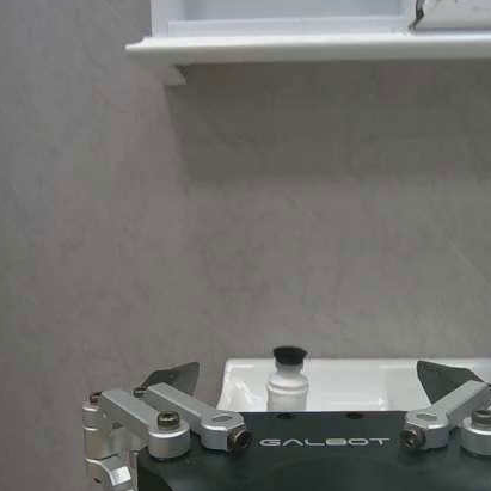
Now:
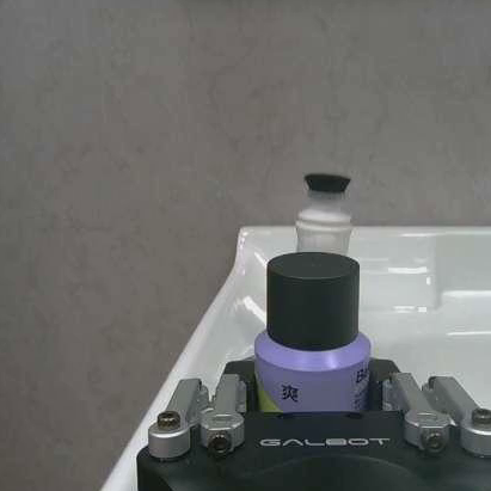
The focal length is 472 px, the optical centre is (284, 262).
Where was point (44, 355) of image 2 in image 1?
[51, 468]
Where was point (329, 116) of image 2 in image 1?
[299, 271]
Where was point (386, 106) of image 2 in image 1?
[344, 264]
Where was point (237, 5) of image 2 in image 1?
[226, 188]
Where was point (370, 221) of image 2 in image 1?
[335, 354]
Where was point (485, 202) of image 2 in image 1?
[428, 338]
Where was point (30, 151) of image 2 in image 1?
[53, 294]
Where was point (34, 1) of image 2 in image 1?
[66, 182]
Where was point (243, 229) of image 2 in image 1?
[229, 362]
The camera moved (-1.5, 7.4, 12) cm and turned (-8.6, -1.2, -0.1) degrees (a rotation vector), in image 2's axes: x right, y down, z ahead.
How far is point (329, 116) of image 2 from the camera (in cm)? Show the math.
Same point in image 1: (299, 271)
Lens distortion: small
Corrected for the turn = (299, 271) rotated by (8.6, 1.2, 0.1) degrees = (309, 200)
Shift in y = 200 − 116 = 84 px
Pixels from centre = 200 − 262 = -62 px
Depth = (focal length × move down − pixels from centre × move ahead) / shift = (472 × 7.4 − (-62) × 12) / 84 = (3492.8 − (-744)) / 84 = 4236.8 / 84 = 50.4 cm
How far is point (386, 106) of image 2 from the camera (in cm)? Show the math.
Same point in image 1: (344, 264)
Lens distortion: small
Corrected for the turn = (344, 264) rotated by (8.6, 1.2, 0.1) degrees = (355, 193)
Shift in y = 193 − 106 = 87 px
Pixels from centre = 193 − 262 = -69 px
Depth = (focal length × move down − pixels from centre × move ahead) / shift = (472 × 7.4 − (-69) × 12) / 87 = (3492.8 − (-828)) / 87 = 4320.8 / 87 = 49.7 cm
